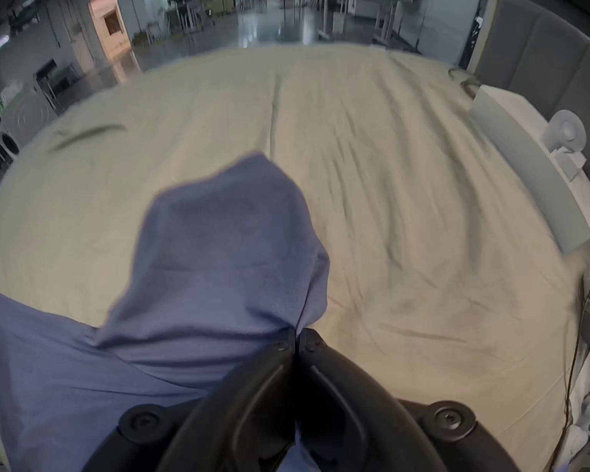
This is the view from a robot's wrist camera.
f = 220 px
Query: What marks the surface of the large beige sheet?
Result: creases and wrinkles
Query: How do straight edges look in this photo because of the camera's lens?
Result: curved, like a fisheye view
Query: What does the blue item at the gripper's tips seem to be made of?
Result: soft fabric
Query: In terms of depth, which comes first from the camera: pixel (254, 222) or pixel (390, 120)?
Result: Pixel (254, 222).
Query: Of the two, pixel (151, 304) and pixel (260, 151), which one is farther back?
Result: Pixel (260, 151).
